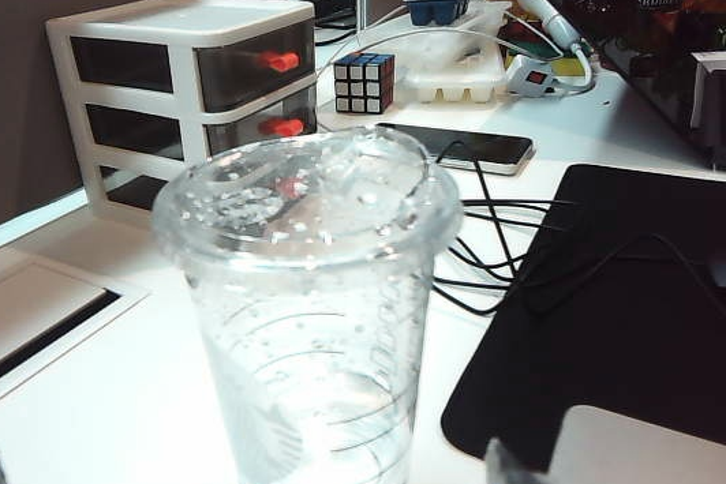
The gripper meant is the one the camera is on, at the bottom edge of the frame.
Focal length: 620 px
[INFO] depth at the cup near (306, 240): 165 mm
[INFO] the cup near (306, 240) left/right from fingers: Right: 10 mm
